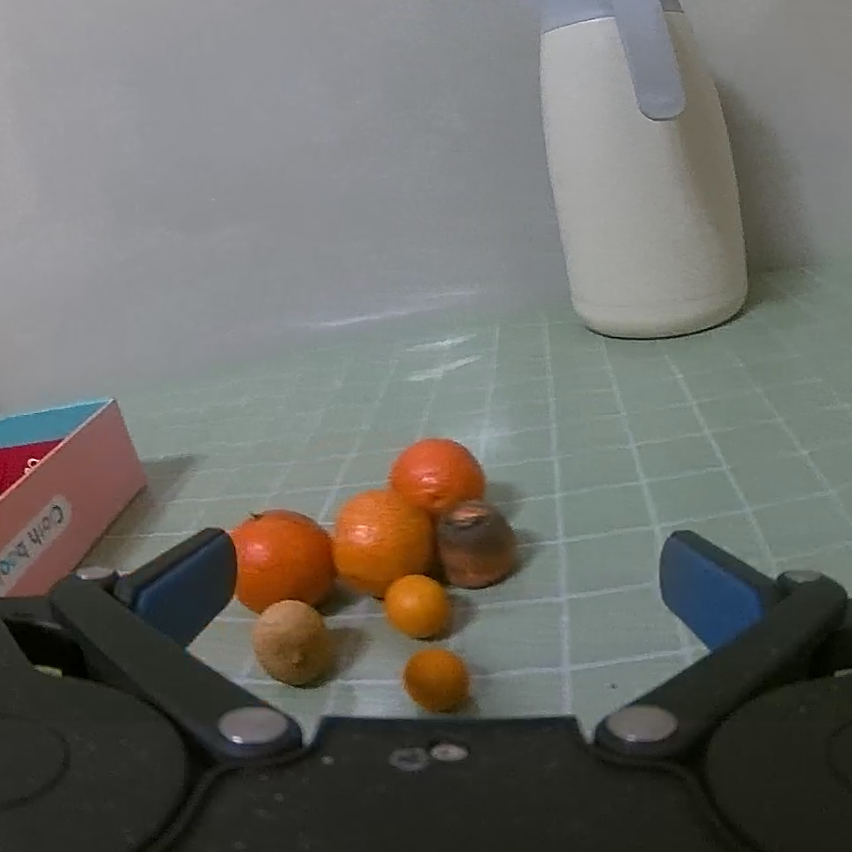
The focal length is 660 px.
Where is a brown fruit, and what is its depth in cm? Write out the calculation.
Pixel: (476, 543)
Endpoints: (469, 501), (485, 587)
Span in the image = sqrt((485 - 469)^2 + (587 - 501)^2) = 87 px
Physical span ≈ 3.1 cm
Distance from the camera = focal length * physical span / span in the image = 660 * 3.1 / 87 = 23.5 cm
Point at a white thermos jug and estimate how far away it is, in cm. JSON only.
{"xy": [644, 152], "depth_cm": 36.1}
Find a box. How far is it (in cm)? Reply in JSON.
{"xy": [51, 515], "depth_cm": 27.4}
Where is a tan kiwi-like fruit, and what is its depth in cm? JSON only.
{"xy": [292, 640], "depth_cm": 18.8}
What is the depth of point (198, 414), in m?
0.469
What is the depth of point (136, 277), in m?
0.594
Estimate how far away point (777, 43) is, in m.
0.434
